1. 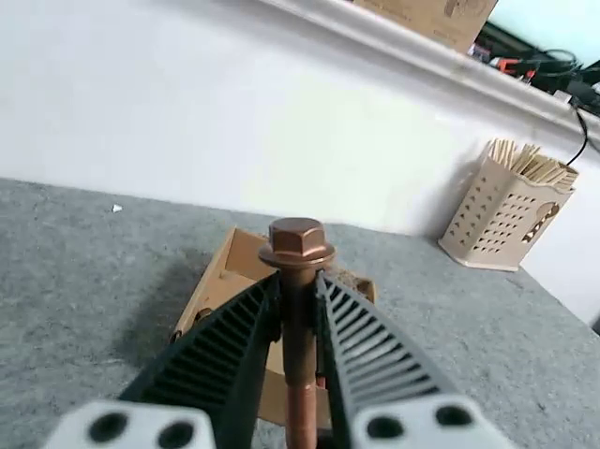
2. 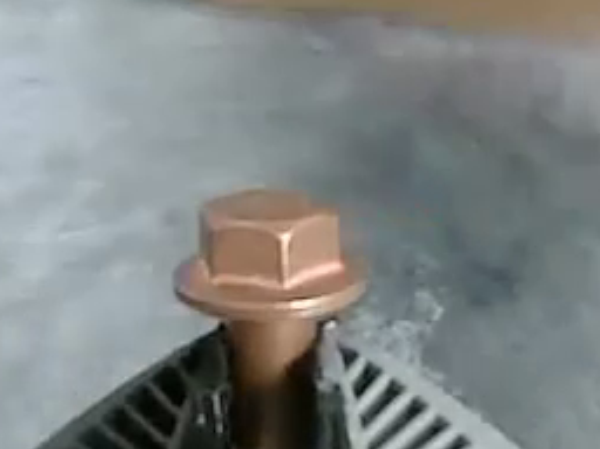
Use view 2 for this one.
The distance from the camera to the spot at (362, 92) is 25.5 centimeters.
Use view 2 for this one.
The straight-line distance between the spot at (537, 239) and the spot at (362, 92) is 5.5 centimeters.
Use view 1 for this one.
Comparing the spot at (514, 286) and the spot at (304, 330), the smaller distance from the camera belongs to the spot at (304, 330).
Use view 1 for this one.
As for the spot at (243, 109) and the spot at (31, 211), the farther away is the spot at (243, 109).
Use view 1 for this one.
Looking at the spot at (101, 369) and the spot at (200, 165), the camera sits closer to the spot at (101, 369).
